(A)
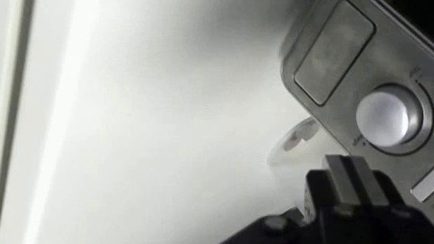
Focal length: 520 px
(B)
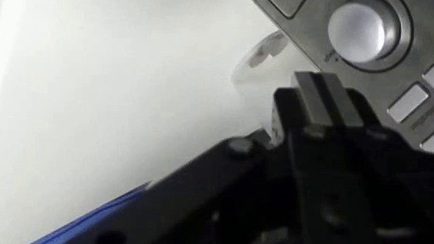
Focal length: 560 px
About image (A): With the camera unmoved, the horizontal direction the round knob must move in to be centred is left.
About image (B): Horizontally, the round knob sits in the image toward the right.
